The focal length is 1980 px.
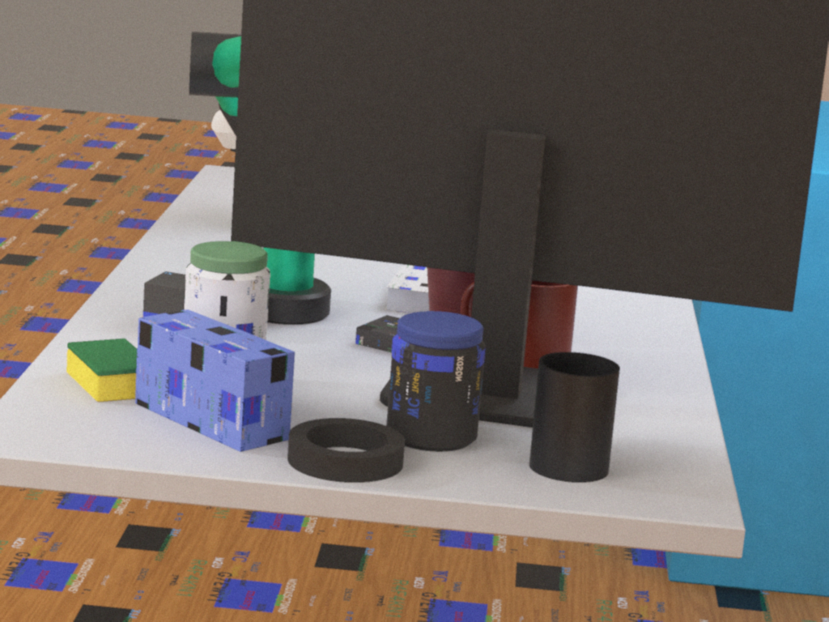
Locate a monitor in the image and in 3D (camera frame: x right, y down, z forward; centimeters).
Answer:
[535,148], at (11.9, -16.0, 195.4)

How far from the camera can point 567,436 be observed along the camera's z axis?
1.822 meters

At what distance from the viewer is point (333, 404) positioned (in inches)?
78.62

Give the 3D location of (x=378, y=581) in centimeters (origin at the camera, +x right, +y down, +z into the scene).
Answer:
(-5.6, 42.3, 311.0)

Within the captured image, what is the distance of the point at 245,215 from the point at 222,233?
1.918 ft

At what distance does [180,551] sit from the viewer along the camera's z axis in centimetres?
316.4

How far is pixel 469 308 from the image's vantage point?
2.226 m

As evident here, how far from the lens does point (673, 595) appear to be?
3.141 m

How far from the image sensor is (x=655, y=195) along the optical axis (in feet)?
6.464

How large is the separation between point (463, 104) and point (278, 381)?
0.349 m

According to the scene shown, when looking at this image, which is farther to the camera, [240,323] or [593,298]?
[593,298]

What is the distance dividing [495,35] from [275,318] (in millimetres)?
467

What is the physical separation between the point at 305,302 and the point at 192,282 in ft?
0.995

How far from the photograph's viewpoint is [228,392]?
184.4cm

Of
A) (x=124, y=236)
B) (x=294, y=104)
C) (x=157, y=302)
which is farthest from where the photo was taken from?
(x=124, y=236)

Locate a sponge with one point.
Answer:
(104, 368)

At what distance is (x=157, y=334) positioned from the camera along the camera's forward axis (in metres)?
1.910

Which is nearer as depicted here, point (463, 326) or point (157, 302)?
point (463, 326)

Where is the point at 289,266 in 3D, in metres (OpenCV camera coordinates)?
(-0.142, -0.050, 2.252)
